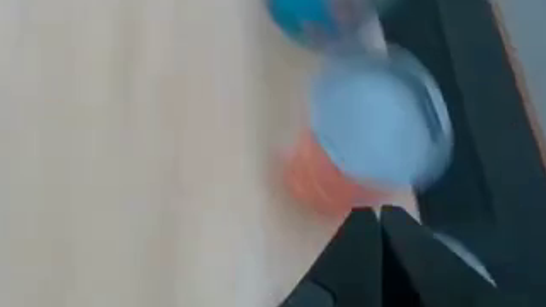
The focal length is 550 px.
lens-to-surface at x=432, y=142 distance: 0.24 metres.
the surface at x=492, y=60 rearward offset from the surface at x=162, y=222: 0.93 metres.
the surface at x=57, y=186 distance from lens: 0.26 metres.
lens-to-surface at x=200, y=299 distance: 0.25 metres.
